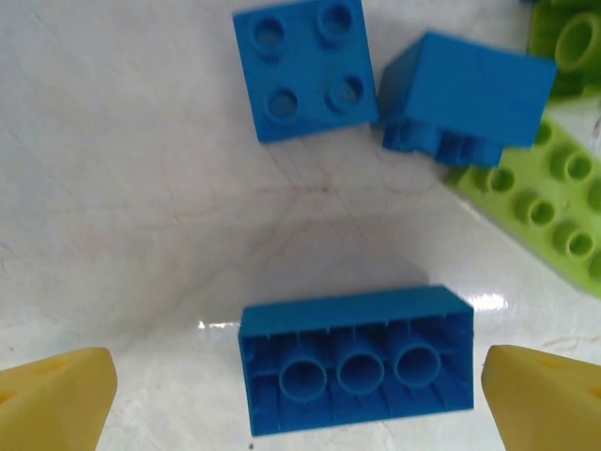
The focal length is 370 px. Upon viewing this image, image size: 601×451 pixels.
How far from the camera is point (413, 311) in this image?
103 millimetres

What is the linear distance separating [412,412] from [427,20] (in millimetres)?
113

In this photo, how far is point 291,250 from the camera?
0.117m

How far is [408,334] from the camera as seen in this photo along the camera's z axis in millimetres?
105

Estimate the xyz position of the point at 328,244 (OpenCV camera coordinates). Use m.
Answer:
(0.011, 0.006, 0.118)

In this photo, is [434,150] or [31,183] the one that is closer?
[434,150]

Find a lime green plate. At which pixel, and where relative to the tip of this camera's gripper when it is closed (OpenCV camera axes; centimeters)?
(545,207), offset (7.3, -4.1, 1.4)

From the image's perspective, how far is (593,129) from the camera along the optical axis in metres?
0.116

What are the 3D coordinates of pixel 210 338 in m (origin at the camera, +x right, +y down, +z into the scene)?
(-0.028, 0.037, 0.121)

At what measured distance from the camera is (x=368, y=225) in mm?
117

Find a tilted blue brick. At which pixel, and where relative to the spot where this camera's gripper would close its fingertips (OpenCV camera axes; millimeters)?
(470, 89), offset (39, -66, -10)

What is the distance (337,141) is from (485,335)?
8.4cm

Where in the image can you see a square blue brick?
(302, 66)

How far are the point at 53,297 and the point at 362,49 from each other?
0.116 m

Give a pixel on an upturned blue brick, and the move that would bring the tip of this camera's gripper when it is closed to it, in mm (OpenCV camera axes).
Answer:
(357,371), offset (17, 7, 13)

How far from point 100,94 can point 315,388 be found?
104 millimetres

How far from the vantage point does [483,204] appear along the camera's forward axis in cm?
11.0

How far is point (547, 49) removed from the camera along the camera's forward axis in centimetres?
10.4

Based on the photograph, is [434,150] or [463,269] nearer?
[434,150]

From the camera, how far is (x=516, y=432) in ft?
0.266

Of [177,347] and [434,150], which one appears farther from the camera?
[177,347]
